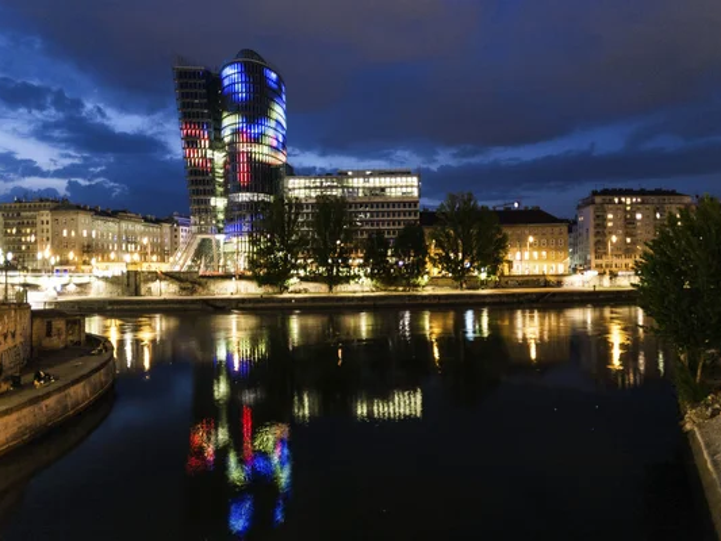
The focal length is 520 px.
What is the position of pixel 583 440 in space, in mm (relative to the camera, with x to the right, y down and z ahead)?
(10178, 7750, 23774)

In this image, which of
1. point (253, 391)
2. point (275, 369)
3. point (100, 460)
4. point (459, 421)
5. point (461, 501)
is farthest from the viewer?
point (275, 369)

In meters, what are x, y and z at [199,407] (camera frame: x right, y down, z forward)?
(-9.30, 7.95, 30.48)

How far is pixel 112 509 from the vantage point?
1856cm

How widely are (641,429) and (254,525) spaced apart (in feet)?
62.0

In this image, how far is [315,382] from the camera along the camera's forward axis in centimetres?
3573

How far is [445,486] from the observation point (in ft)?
63.8

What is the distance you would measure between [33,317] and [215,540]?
28.7 metres

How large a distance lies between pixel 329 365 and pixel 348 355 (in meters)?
4.57

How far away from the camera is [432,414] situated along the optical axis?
92.2 ft

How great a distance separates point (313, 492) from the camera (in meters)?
19.1

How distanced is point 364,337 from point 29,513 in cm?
3932

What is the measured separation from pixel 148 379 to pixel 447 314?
4992 centimetres

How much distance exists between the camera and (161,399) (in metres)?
32.4

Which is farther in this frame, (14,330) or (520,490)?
(14,330)

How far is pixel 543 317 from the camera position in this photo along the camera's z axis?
73199mm

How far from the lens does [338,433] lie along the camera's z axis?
25357mm

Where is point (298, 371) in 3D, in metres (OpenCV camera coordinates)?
(-4.64, 7.54, 39.25)

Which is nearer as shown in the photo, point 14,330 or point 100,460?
point 100,460

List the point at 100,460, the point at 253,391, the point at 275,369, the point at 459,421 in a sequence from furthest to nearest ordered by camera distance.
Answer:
the point at 275,369
the point at 253,391
the point at 459,421
the point at 100,460

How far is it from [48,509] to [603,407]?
86.8ft

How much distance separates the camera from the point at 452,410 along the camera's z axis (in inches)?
1136

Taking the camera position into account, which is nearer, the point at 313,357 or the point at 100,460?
the point at 100,460
